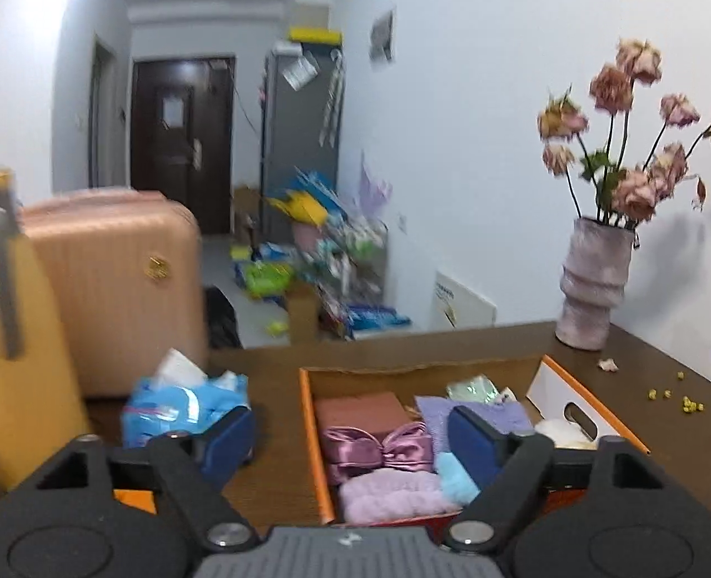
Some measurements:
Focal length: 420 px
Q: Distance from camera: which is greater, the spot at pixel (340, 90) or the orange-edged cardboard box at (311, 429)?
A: The spot at pixel (340, 90)
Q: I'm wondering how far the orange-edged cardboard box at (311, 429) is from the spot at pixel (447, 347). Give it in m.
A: Roughly 0.391 m
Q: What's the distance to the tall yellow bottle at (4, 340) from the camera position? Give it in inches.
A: Roughly 9.5 in
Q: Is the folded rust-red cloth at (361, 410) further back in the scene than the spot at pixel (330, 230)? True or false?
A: False
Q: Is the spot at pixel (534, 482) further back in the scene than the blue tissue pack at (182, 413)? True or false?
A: False
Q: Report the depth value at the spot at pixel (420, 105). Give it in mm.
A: Roughly 1781 mm
